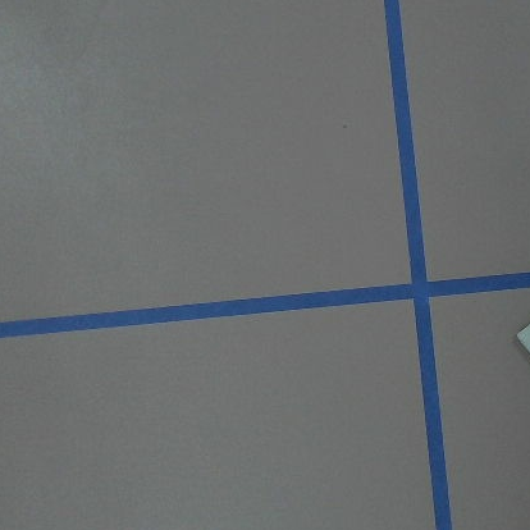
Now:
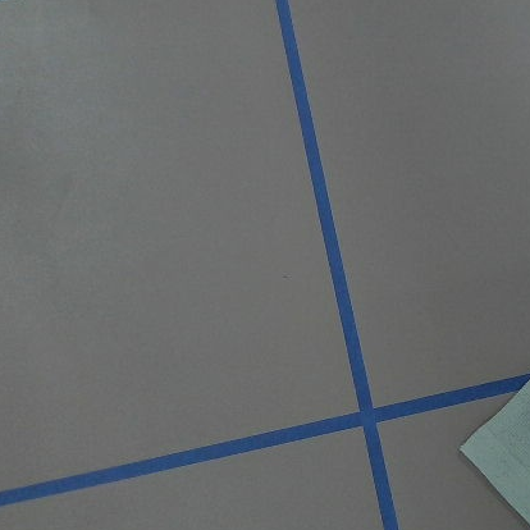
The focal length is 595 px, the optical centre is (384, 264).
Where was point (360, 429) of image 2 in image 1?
[410, 302]
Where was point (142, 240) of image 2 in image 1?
[188, 66]
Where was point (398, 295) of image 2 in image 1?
[469, 162]
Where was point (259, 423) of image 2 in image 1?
[300, 282]
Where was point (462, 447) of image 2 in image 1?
[520, 334]
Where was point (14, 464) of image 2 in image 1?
[29, 294]
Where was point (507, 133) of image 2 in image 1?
out of view
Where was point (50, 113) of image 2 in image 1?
out of view
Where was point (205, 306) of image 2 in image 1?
[252, 148]
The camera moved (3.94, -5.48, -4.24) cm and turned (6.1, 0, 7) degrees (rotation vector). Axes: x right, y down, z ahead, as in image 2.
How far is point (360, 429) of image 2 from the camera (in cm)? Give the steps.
Same point in image 1: (410, 302)
Lens distortion: small
Without the rotation = (410, 302) rotated by (-6.1, 0, -7) degrees = (419, 363)
Parallax in y = 363 - 429 = -66 px
Pixels from centre = 363 - 264 = 99 px
Depth = (focal length · move down - pixels from centre · move ahead) / parallax = (595 · (-5.48) - 99 · (-4.24)) / (-66) = (-3260.6 - (-419.76)) / (-66) = -2840.84 / (-66) = 43.0 cm
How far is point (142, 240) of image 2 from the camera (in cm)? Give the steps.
Same point in image 1: (188, 66)
Lens distortion: small
Without the rotation = (188, 66) rotated by (-6.1, 0, -7) degrees = (175, 158)
Parallax in y = 158 - 240 = -82 px
Pixels from centre = 158 - 264 = -106 px
Depth = (focal length · move down - pixels from centre · move ahead) / parallax = (595 · (-5.48) - (-106) · (-4.24)) / (-82) = (-3260.6 - 449.44) / (-82) = -3710.04 / (-82) = 45.2 cm
